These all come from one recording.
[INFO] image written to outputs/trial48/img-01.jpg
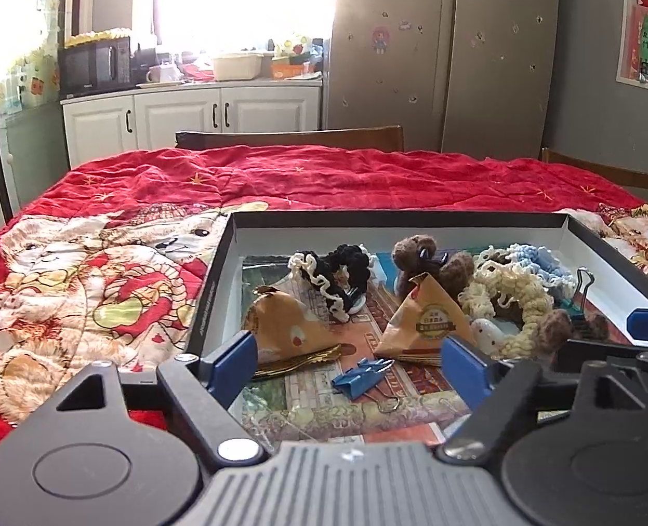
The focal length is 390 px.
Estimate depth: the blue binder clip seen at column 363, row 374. 7.7 inches
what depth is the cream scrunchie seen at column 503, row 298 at 9.3 inches
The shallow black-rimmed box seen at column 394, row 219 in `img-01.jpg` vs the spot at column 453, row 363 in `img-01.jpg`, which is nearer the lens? The spot at column 453, row 363 in `img-01.jpg`
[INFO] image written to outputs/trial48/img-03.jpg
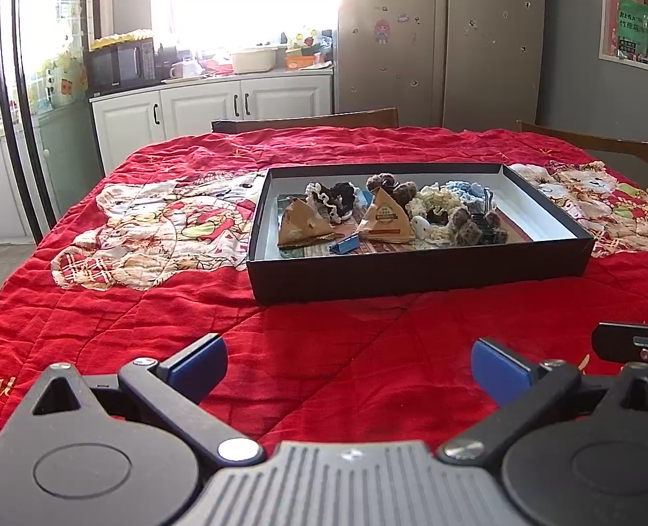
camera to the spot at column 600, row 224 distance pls 15.8 inches
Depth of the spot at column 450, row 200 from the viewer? 15.1 inches
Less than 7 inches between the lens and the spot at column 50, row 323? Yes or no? No
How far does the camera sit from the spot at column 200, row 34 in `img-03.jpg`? 78.9 inches
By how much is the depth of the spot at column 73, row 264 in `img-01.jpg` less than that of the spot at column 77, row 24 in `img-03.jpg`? 51.5 inches
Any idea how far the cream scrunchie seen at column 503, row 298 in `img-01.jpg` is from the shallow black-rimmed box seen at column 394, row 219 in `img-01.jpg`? 4.5 inches
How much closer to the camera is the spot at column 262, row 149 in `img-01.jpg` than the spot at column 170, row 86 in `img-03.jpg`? 45.9 inches
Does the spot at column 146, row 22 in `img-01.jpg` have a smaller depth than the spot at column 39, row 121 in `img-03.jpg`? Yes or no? No
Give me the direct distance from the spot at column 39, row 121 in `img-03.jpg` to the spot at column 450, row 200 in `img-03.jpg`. 80.9 inches
